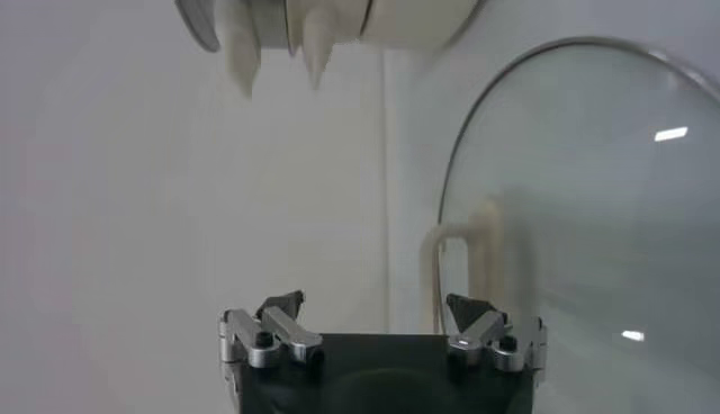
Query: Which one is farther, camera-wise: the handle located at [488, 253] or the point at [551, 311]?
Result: handle located at [488, 253]
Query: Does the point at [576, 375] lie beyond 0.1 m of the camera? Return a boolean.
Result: True
